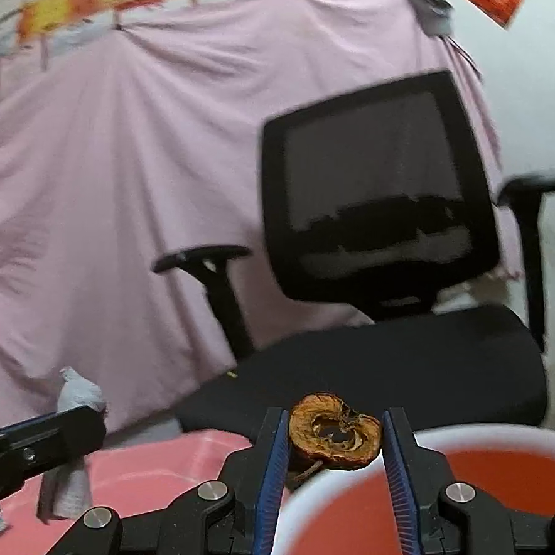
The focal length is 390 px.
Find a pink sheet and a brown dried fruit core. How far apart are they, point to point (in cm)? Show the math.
Pink sheet: pixel (122, 158), depth ≈ 90.3 cm
Brown dried fruit core: pixel (328, 432), depth ≈ 12.2 cm
Offset in the image plane ≈ 75.5 cm
Depth offset = 90.3 − 12.2 = 78.1 cm
Distance = √(offset in the image plane² + depth offset²) = √(75.5² + 78.1²) = 108.6 cm
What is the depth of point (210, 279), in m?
0.665
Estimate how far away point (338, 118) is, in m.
0.752
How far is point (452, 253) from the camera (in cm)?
70.5
